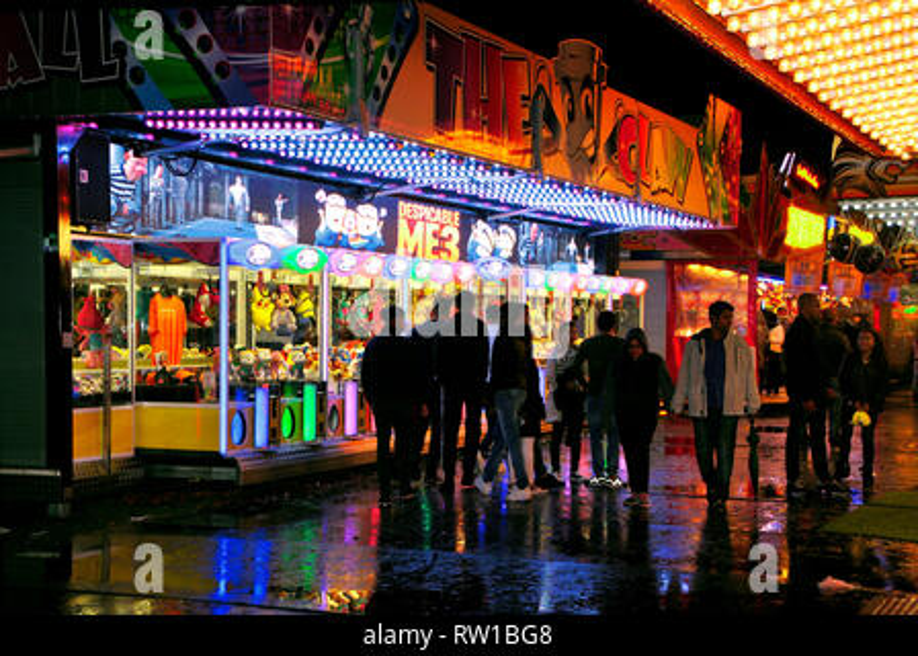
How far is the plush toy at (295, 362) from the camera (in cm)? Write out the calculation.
Edge pixels: (297, 348), (295, 380)
Real size ~ 39.2 cm
Size in the image = sqrt((297 - 295)**2 + (380 - 348)**2) = 32 px
Focal length ~ 1140 px
Depth = focal length * real size / size in the image = 1140 * 39.2 / 32 = 1396.5 cm
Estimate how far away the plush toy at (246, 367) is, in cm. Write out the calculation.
Edge pixels: (247, 348), (246, 382)
Real size ~ 38.5 cm
Size in the image = sqrt((247 - 246)**2 + (382 - 348)**2) = 34 px
Depth = focal length * real size / size in the image = 1140 * 38.5 / 34 = 1290.9 cm
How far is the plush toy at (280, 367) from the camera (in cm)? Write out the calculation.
Edge pixels: (278, 350), (281, 381)
Real size ~ 36.3 cm
Size in the image = sqrt((281 - 278)**2 + (381 - 350)**2) = 31 px
Depth = focal length * real size / size in the image = 1140 * 36.3 / 31 = 1334.9 cm
